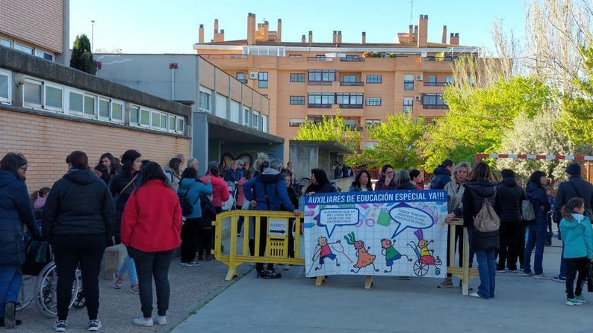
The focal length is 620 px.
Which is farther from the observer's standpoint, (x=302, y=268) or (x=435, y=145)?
(x=435, y=145)

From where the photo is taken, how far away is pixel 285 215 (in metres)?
9.25

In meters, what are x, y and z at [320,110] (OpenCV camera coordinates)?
(2.86, -6.76, 75.35)

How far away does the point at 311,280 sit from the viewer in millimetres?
9305

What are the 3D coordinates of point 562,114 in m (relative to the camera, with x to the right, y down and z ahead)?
(11.42, -2.24, 26.90)

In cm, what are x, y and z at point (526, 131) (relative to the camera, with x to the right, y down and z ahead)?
(1274, -193, 3463)

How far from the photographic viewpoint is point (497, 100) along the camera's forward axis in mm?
39025

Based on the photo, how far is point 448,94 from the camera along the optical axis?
47.8 metres

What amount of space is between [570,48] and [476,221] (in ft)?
90.5

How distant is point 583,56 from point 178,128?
16143 mm

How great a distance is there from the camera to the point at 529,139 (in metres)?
34.2

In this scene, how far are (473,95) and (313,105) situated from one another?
34.2 meters

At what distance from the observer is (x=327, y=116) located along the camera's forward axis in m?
75.3

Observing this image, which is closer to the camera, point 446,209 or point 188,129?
point 446,209

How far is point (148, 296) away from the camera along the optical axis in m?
6.35

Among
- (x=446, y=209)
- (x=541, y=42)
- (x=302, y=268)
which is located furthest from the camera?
(x=541, y=42)

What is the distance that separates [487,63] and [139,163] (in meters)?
43.8

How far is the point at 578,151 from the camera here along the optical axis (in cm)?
3353

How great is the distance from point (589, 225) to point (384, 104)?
68.3 metres

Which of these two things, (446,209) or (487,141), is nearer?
(446,209)

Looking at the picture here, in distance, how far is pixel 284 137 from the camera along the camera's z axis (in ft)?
249

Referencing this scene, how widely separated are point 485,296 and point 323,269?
219cm

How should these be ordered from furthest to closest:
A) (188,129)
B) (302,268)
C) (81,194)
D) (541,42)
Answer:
1. (541,42)
2. (188,129)
3. (302,268)
4. (81,194)
